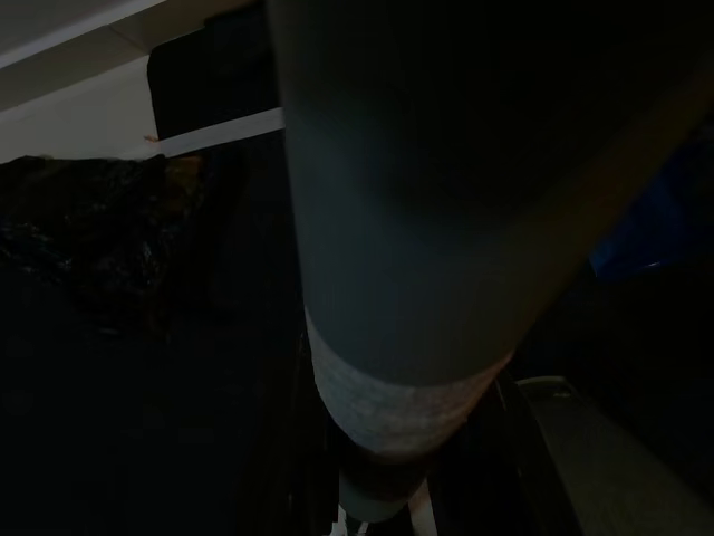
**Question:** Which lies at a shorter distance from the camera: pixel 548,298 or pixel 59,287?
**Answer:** Pixel 548,298.

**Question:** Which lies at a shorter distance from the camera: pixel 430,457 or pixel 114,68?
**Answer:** Pixel 430,457.

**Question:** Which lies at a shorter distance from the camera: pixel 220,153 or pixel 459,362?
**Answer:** Pixel 459,362.

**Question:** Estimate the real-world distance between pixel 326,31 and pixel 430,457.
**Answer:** Around 6.1 cm.

